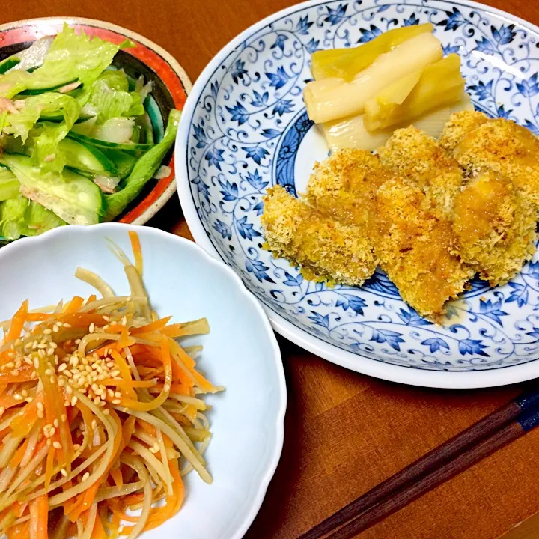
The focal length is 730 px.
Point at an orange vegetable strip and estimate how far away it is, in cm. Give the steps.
Location: (165, 388)
Edges: (141, 411), (168, 344)
Size in the image = sqrt((168 - 141)^2 + (411 - 344)^2) = 72 px
Physical size ≈ 2.7 cm
Depth = focal length * physical size / size in the image = 730 * 2.7 / 72 = 27.4 cm
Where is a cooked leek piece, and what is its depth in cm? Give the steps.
Location: (377, 138)
Edges: (326, 140), (471, 108)
Size in the image = sqrt((471 - 326)^2 + (140 - 108)^2) = 148 px
Physical size ≈ 7.4 cm
Depth = focal length * physical size / size in the image = 730 * 7.4 / 148 = 36.5 cm
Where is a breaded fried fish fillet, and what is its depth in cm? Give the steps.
Location: (416, 248)
Edges: (388, 182), (443, 312)
Size in the image = sqrt((443 - 388)^2 + (312 - 182)^2) = 141 px
Physical size ≈ 6.3 cm
Depth = focal length * physical size / size in the image = 730 * 6.3 / 141 = 32.6 cm
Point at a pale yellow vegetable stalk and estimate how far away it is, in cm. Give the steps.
Location: (369, 80)
Edges: (308, 113), (439, 43)
Size in the image = sqrt((439 - 308)^2 + (113 - 43)^2) = 149 px
Physical size ≈ 7.3 cm
Depth = focal length * physical size / size in the image = 730 * 7.3 / 149 = 35.8 cm
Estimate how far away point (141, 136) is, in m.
0.36
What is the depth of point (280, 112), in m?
0.38
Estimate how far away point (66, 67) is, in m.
0.35
